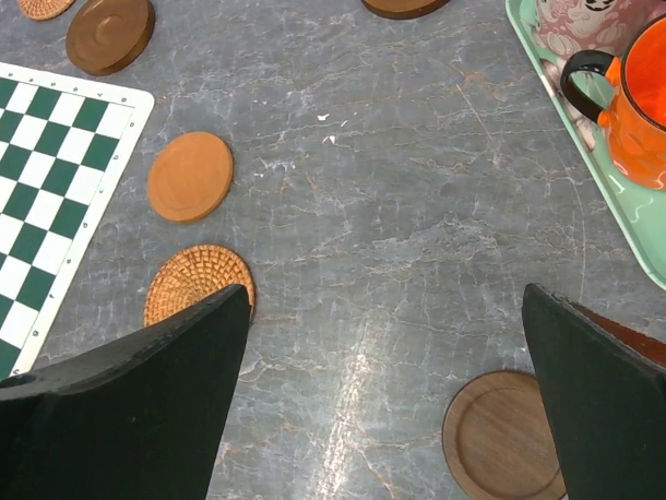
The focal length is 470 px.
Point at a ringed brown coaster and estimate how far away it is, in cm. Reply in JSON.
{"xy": [190, 175], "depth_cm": 43.8}
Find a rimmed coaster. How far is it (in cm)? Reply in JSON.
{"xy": [203, 268], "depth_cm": 40.9}
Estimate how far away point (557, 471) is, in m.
0.300
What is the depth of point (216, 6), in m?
0.498
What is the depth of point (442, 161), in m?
0.384
